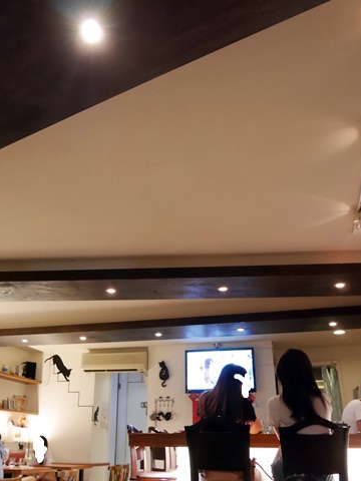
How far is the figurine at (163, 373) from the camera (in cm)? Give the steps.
Endpoints: (164, 360), (164, 387)
Actual size ~ 39.4 cm
Size in the image = 387 - 360 = 27 px
Focal length ~ 440 px
Depth = focal length * actual size / size in the image = 440 * 39.4 / 27 = 642.1 cm
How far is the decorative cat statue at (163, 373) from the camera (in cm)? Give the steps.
Endpoints: (164, 360), (164, 387)
Actual size ~ 39.4 cm
Size in the image = 387 - 360 = 27 px
Depth = focal length * actual size / size in the image = 440 * 39.4 / 27 = 642.1 cm
